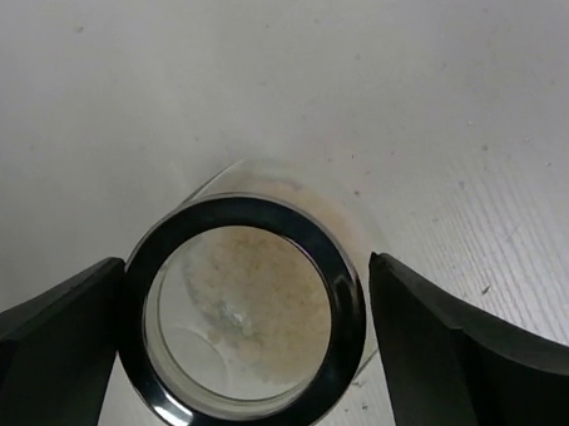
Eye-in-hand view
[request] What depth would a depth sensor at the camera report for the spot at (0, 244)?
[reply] Approximately 0.244 m
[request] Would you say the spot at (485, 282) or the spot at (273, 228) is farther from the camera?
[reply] The spot at (485, 282)
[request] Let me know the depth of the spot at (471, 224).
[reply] Approximately 0.232 m
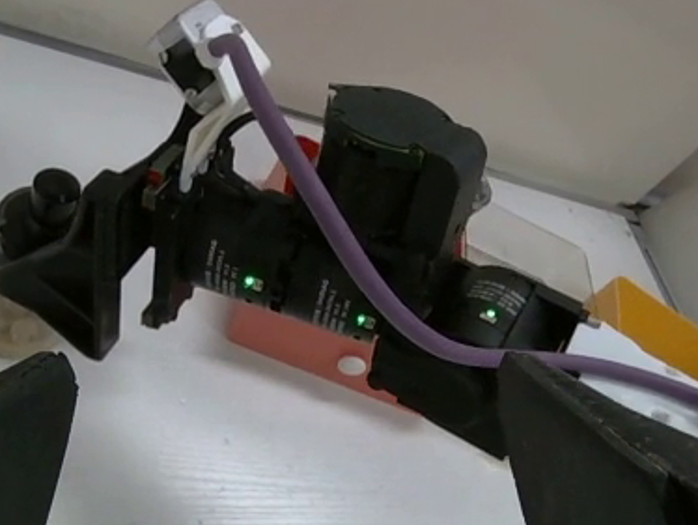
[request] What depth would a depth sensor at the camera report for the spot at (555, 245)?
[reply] Approximately 0.827 m
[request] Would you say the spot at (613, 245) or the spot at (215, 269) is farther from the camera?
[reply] The spot at (613, 245)
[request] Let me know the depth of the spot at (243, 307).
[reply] Approximately 0.527 m
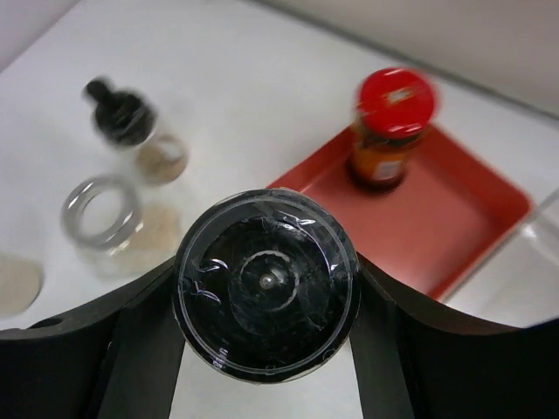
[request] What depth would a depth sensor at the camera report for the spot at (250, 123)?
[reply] Approximately 0.445 m
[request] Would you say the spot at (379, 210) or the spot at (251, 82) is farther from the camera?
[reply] The spot at (251, 82)
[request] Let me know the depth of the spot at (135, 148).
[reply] Approximately 0.354 m
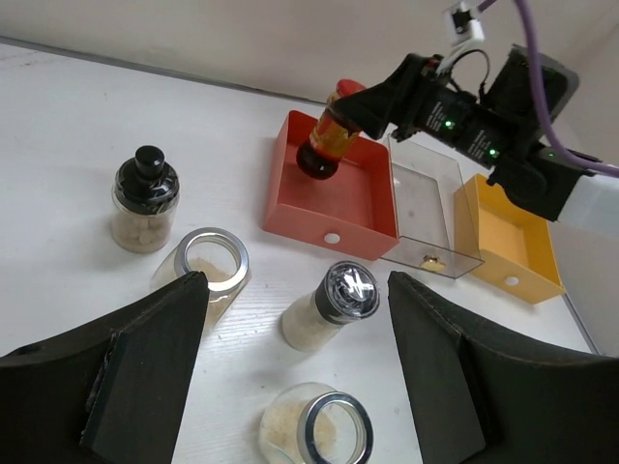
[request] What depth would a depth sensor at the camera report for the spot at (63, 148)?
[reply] Approximately 0.454 m
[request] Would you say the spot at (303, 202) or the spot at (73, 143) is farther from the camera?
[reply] The spot at (303, 202)
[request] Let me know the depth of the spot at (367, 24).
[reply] Approximately 0.626 m
